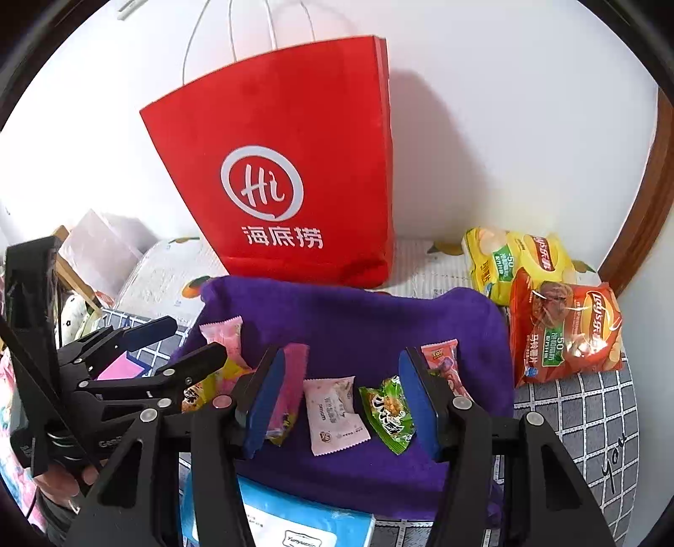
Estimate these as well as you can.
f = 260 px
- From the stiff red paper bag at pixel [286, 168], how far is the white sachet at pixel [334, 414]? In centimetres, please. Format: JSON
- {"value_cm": 21.6}
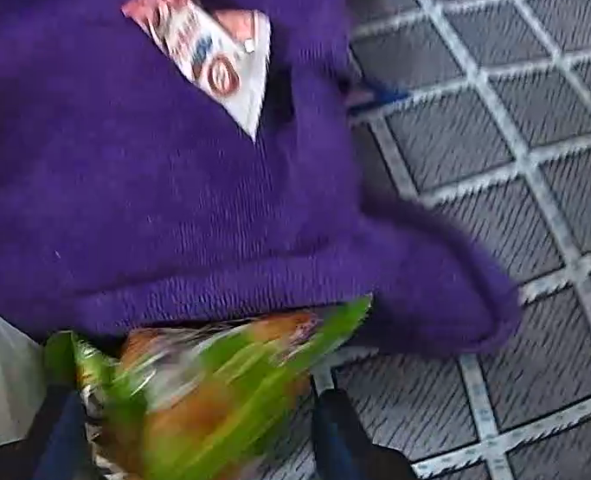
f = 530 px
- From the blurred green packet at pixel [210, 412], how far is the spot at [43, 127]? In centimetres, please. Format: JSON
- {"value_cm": 15.6}
